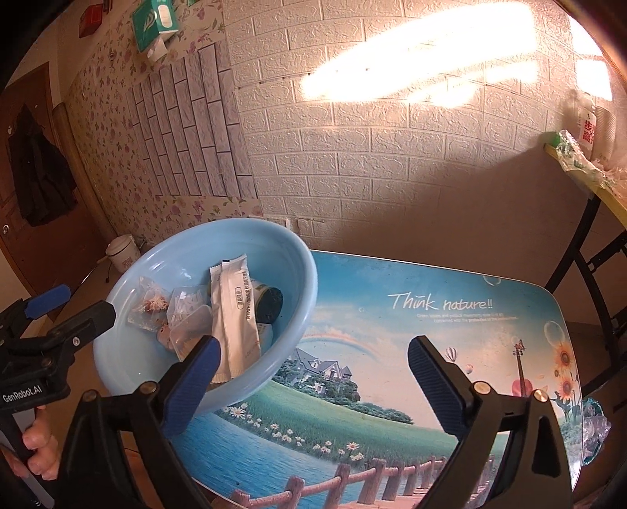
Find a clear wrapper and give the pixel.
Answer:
(594, 429)

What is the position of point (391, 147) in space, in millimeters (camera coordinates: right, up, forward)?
(204, 320, 553)

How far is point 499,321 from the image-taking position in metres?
0.244

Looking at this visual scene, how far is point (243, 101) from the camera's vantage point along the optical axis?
1.897ft

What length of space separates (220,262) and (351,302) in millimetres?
187

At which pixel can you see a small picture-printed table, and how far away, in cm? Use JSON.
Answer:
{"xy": [431, 321], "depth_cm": 26.4}

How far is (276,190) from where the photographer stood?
77.6 centimetres

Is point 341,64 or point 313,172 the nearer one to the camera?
point 341,64

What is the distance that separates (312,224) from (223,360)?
69.3 centimetres

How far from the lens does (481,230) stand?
23.42 inches

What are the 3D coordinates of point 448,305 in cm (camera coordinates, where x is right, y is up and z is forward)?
(17.6, -4.9, 27.7)

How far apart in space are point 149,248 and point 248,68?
1.381 metres

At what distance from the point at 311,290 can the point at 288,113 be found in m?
0.600

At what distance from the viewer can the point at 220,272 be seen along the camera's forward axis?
0.944 feet

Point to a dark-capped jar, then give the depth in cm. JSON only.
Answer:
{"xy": [269, 302], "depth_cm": 26.6}

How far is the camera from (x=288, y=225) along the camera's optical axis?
86.1 centimetres

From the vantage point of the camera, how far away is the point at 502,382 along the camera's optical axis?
185 millimetres

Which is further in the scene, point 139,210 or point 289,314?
point 139,210

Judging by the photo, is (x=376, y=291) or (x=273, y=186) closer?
(x=376, y=291)

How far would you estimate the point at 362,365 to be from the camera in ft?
0.771
